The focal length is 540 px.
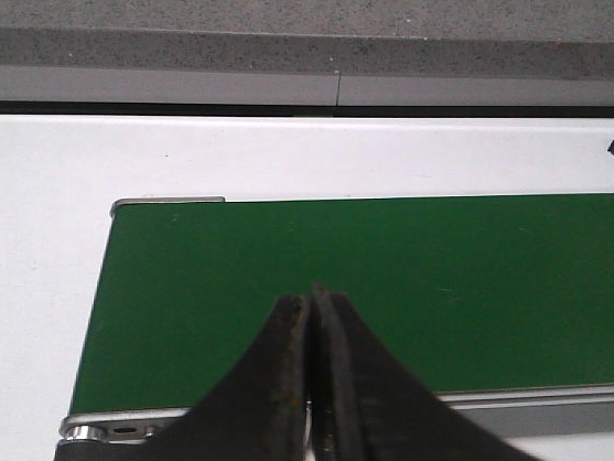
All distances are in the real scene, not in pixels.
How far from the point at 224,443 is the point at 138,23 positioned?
1.648ft

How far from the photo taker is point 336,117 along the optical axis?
0.575m

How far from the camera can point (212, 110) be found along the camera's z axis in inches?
22.34

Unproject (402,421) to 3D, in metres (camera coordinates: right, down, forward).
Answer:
(0.012, 0.023, 0.067)

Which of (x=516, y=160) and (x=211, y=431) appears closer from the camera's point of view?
(x=211, y=431)

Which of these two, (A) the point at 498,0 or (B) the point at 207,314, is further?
(A) the point at 498,0

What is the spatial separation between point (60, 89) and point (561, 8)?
0.518 meters

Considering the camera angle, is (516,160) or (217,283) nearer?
(217,283)

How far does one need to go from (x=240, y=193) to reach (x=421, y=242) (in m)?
0.188

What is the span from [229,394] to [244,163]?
0.456 metres

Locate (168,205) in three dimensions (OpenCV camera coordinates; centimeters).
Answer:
(-9.9, -1.8, 38.5)

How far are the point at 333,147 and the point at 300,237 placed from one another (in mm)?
195

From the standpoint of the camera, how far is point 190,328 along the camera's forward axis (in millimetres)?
324

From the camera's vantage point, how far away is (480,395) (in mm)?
306

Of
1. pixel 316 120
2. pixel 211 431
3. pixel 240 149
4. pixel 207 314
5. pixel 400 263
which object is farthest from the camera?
pixel 316 120

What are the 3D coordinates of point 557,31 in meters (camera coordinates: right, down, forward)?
(0.243, -0.194, 0.522)

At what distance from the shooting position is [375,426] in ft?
0.217

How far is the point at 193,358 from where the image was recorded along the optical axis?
312mm

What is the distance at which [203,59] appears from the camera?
1.678ft

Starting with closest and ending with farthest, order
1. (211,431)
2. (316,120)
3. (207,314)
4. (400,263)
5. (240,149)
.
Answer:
(211,431) → (207,314) → (400,263) → (240,149) → (316,120)

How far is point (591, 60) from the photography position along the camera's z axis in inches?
20.74

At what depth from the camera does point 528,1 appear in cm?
56.0

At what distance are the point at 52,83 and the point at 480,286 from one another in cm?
44.5
